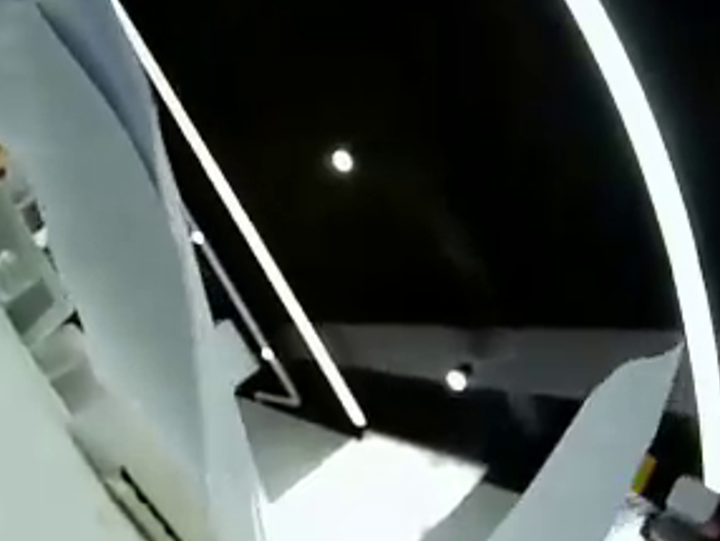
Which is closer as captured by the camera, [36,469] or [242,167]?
[36,469]

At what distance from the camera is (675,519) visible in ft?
0.840

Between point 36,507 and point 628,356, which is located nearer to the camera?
point 36,507

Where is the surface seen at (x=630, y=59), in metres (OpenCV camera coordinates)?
(0.900, -0.714, 1.489)

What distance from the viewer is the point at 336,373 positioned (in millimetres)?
4740

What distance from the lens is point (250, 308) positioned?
18.852 feet

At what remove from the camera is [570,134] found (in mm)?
2217

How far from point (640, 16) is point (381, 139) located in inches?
66.81

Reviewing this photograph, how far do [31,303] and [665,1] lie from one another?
2277 mm

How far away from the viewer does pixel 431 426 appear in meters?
4.280

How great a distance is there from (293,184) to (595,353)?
2.401 metres

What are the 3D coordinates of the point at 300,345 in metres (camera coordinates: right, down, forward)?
(-0.598, 0.766, 5.346)

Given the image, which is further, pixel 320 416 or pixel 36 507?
pixel 320 416

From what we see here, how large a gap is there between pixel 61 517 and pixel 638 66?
1.925 metres

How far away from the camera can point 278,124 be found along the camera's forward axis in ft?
11.919

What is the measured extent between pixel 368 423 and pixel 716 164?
402.5 centimetres

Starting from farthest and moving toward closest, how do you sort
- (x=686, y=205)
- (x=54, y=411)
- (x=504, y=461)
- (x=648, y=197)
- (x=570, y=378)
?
1. (x=504, y=461)
2. (x=570, y=378)
3. (x=648, y=197)
4. (x=686, y=205)
5. (x=54, y=411)

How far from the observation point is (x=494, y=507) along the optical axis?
10.992 feet

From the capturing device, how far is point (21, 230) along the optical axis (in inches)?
38.70

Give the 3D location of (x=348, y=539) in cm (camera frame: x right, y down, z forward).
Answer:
(-4.5, 204.6, 369.6)

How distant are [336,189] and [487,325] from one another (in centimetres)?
134.1

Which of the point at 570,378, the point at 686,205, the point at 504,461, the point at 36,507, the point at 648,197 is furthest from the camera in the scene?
the point at 504,461

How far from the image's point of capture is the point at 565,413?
3.052m
